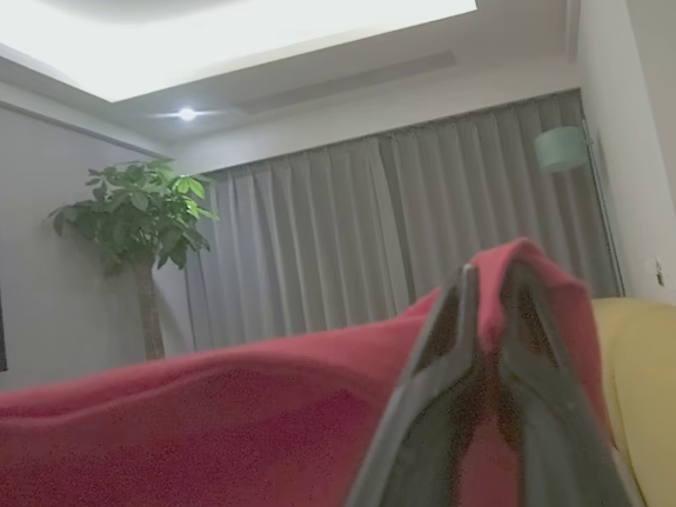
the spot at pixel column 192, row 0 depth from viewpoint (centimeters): 314.6
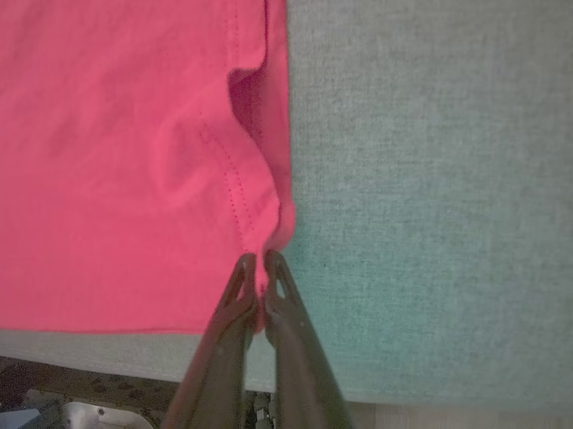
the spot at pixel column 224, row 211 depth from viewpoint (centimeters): 13.1
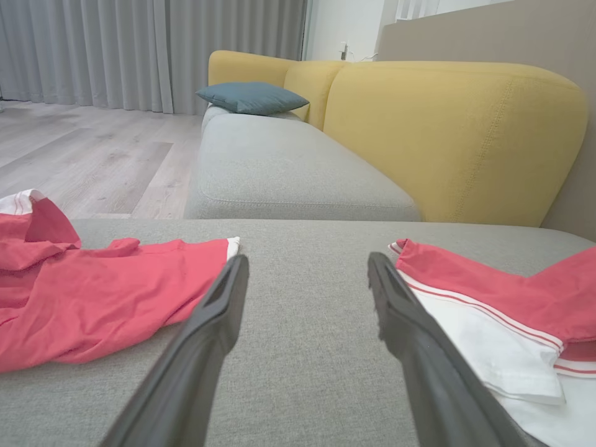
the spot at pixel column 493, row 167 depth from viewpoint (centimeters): 65.8
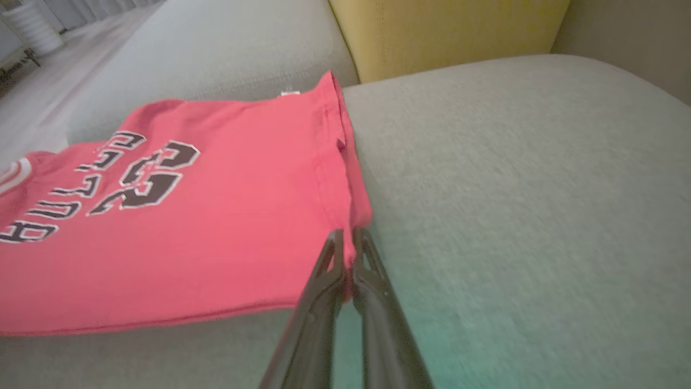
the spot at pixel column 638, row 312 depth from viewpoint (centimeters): 12.8
